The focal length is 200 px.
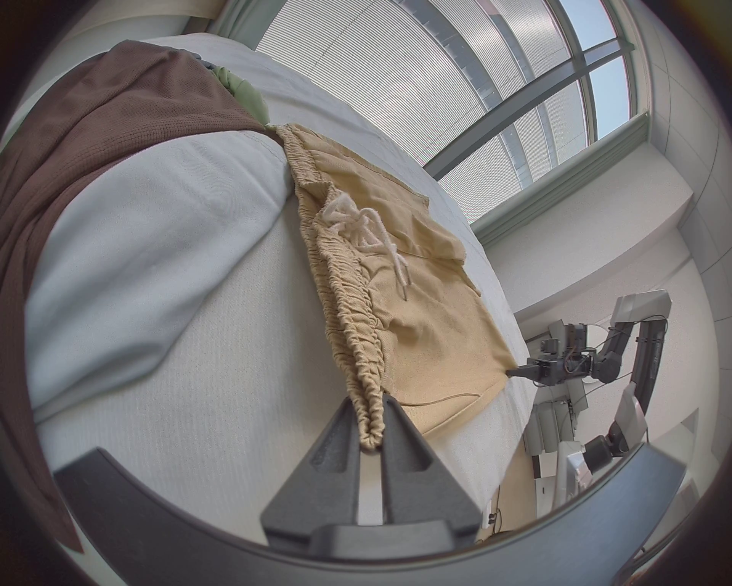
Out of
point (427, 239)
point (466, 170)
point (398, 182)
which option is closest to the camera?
point (427, 239)

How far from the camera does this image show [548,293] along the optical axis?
1.464 m

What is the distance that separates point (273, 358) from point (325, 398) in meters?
0.044

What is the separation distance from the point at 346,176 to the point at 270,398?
0.217 m

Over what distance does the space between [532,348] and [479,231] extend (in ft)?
4.959

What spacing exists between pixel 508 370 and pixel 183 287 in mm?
512

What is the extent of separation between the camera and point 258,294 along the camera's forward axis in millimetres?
129

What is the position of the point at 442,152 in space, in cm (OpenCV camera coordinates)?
(56.4, -103.2, 119.8)

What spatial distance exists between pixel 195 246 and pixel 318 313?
9.8 centimetres

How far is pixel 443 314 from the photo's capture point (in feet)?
0.850

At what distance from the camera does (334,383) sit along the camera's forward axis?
5.31 inches

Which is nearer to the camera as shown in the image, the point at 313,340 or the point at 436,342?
the point at 313,340

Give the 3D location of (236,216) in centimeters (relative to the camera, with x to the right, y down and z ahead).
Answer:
(-8.9, -5.4, 11.7)

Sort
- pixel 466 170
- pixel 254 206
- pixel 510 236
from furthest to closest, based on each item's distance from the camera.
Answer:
pixel 510 236, pixel 466 170, pixel 254 206

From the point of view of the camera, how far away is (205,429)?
70 millimetres

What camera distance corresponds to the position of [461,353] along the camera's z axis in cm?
25.9

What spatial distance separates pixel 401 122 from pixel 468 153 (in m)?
0.527

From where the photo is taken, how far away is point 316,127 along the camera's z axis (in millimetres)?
316

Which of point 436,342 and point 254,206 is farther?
point 436,342

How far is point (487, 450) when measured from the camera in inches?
8.94

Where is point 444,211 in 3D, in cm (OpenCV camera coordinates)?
(33.1, -34.4, 75.7)

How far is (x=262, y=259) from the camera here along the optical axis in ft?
0.467
